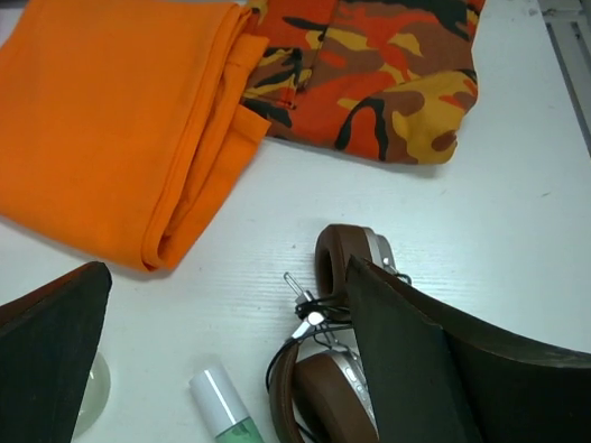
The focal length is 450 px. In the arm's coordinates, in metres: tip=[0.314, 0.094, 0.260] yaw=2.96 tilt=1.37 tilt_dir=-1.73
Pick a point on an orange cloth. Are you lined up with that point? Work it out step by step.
Orange cloth: pixel (105, 141)
Spot straight below the gripper: (262, 374)
Offset right in the picture ~ -0.144 m
Offset up in the picture ~ 0.212 m
Picture right, in the arm's axes = (cos(yaw), sin(yaw)) = (cos(2.96), sin(2.96)) = (-0.984, 0.181)
Picture up, in the arm's axes = (-sin(yaw), cos(yaw)) = (-0.181, -0.984)
Move = offset right * picture right + offset up * picture up = -0.144 * (-0.984, 0.181) + 0.212 * (-0.181, -0.984) = (0.103, -0.235) m
New position = tip + move = (0.314, 0.094) + (0.103, -0.235) = (0.417, -0.141) m
Distance to move = sqrt(0.103**2 + (-0.235)**2) = 0.257 m
Lined up (within 0.02 m)? 0.257 >= 0.02, so no
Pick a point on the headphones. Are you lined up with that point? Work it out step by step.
Headphones: pixel (330, 388)
Spot straight below the gripper: (262, 374)
Offset right in the picture ~ 0.047 m
Offset up in the picture ~ -0.019 m
Picture right, in the arm's axes = (cos(yaw), sin(yaw)) = (cos(2.96), sin(2.96)) = (-0.984, 0.181)
Picture up, in the arm's axes = (-sin(yaw), cos(yaw)) = (-0.181, -0.984)
Move = offset right * picture right + offset up * picture up = 0.047 * (-0.984, 0.181) + (-0.019) * (-0.181, -0.984) = (-0.043, 0.027) m
New position = tip + move = (0.314, 0.094) + (-0.043, 0.027) = (0.271, 0.121) m
Distance to move = sqrt((-0.043)**2 + 0.027**2) = 0.051 m
Lined up (within 0.02 m)? 0.051 >= 0.02, so no
